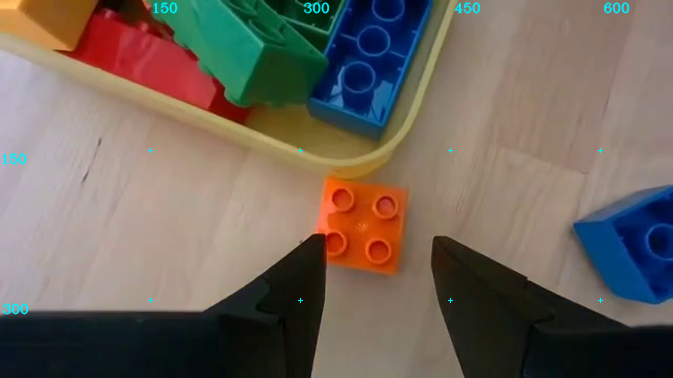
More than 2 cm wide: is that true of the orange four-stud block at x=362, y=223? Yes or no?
Yes.
